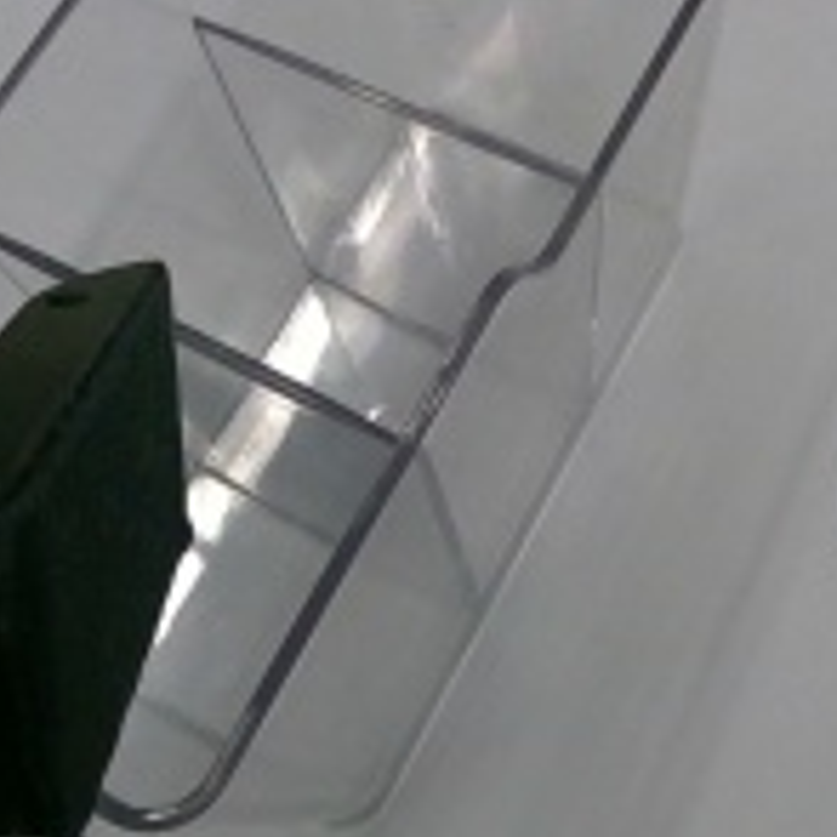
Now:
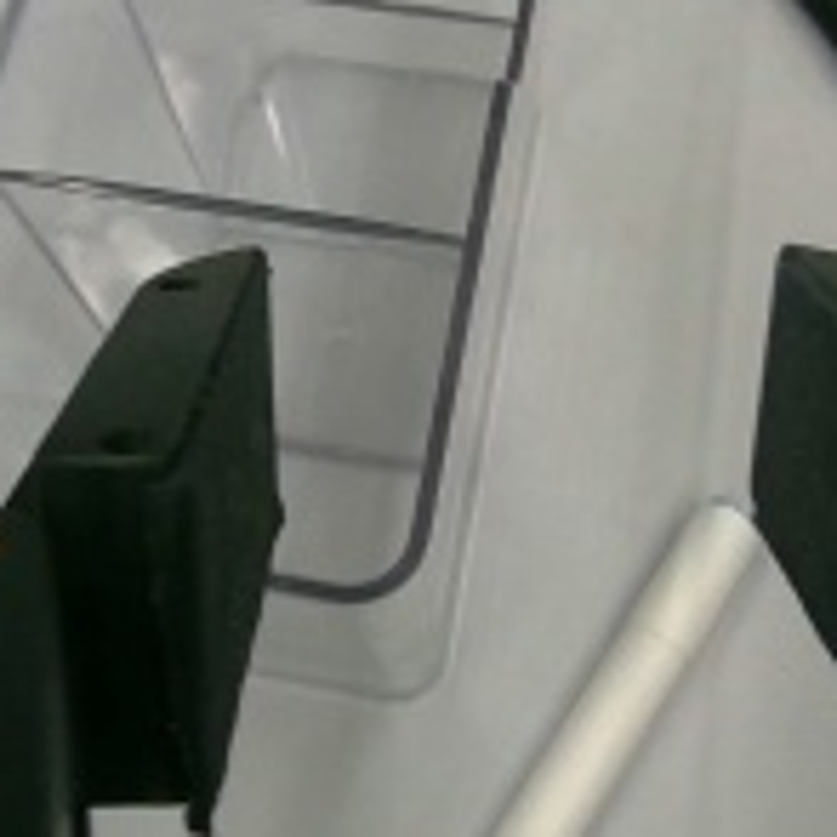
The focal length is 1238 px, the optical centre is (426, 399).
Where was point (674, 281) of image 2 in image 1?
out of view
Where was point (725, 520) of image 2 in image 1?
out of view
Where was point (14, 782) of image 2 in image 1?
on the gripper
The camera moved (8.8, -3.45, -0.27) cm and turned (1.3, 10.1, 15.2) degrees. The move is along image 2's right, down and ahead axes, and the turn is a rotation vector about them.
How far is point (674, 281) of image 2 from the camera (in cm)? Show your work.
Same point in image 1: out of view, so can't triangulate
Depth by eye ≈ 24.5 cm
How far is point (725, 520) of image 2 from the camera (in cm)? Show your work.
Same point in image 1: out of view, so can't triangulate
Depth by eye ≈ 21.7 cm
